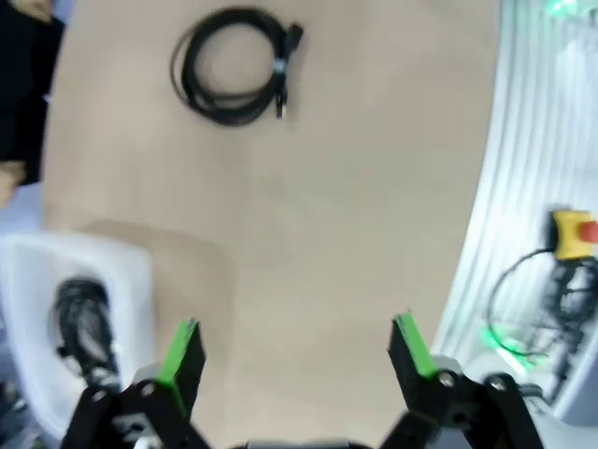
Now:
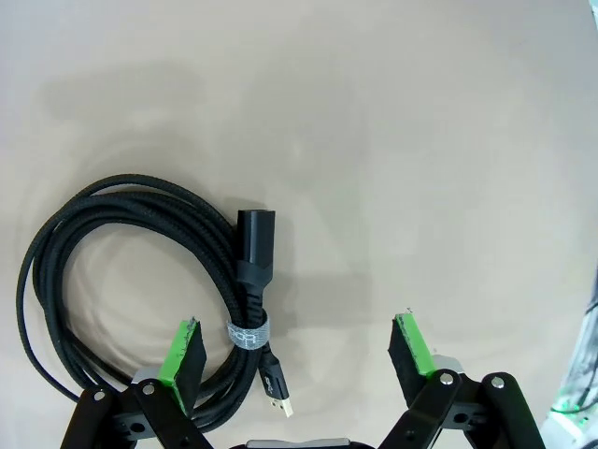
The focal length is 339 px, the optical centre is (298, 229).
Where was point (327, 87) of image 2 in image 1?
out of view
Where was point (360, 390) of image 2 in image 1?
[322, 133]
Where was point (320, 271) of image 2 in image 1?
[315, 62]
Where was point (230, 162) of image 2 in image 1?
[291, 16]
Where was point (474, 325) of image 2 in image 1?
[390, 117]
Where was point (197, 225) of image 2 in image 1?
[272, 29]
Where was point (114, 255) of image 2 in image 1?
[232, 40]
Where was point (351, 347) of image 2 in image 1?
[322, 103]
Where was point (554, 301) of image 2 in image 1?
[450, 131]
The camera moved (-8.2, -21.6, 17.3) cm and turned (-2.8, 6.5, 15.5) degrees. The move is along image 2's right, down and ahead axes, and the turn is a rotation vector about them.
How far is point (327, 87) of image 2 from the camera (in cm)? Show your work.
In image 1: out of view, so can't triangulate
Estimated depth ≈ 14.1 cm
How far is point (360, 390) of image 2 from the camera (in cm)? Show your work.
In image 1: (322, 133)
Lens distortion: too large to triangulate
Estimated depth ≈ 18.3 cm
